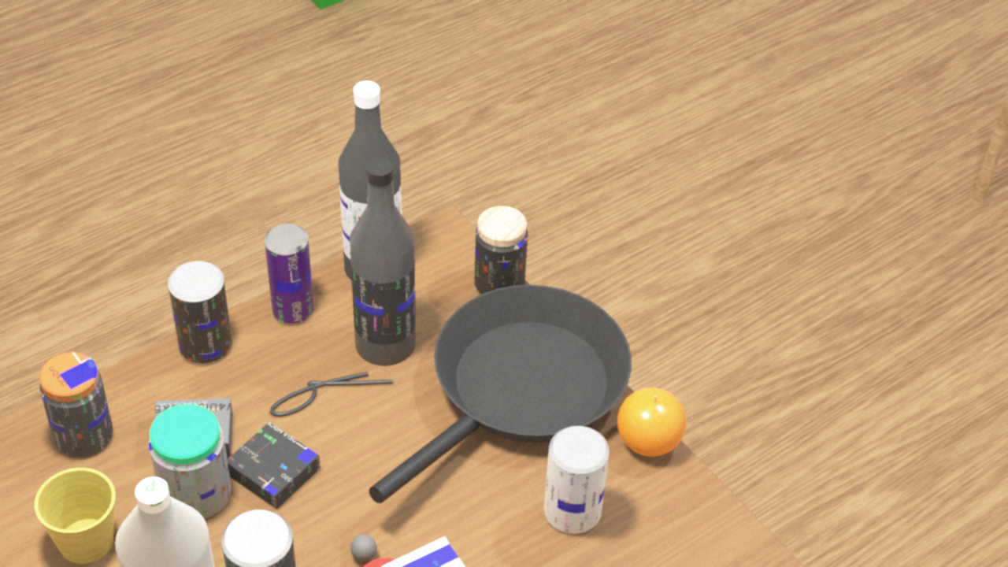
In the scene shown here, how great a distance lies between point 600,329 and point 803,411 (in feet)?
4.117

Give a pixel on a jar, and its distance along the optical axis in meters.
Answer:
(191, 457), 1.793 meters

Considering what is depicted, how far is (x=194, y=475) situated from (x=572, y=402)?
471mm

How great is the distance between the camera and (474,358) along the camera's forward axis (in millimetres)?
2051

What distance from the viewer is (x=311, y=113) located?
148.00 inches

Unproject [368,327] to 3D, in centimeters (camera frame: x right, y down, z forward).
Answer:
(-16.3, 5.3, 199.6)

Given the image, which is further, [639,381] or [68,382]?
[639,381]

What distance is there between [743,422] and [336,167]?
108.2cm

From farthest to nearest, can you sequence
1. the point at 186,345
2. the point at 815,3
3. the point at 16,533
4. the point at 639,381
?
the point at 815,3 → the point at 639,381 → the point at 186,345 → the point at 16,533

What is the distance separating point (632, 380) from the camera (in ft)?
10.661

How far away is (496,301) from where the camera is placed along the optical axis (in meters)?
2.078

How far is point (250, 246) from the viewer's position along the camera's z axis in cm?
346.8

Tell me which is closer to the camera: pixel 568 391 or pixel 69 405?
pixel 69 405

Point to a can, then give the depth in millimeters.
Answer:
(576,479), 1801 millimeters

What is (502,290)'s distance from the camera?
2.076 metres

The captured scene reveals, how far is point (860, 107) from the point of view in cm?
383.4

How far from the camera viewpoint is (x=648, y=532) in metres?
1.886

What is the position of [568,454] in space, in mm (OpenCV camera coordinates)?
(71, 187, 1806)

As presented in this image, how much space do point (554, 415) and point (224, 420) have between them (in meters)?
0.394
